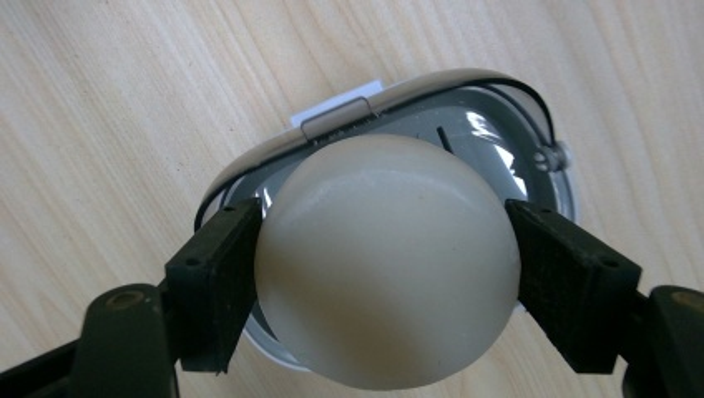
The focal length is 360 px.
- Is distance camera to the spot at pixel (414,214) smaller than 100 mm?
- Yes.
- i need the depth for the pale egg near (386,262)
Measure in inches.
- Approx. 3.0 in.
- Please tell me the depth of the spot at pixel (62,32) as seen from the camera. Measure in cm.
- Approx. 16.4 cm.
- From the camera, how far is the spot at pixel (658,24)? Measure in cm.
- Approx. 15.7 cm.
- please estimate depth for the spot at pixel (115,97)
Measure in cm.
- Approx. 16.9 cm.
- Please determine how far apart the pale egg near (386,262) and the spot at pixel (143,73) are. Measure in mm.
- Approx. 156 mm.
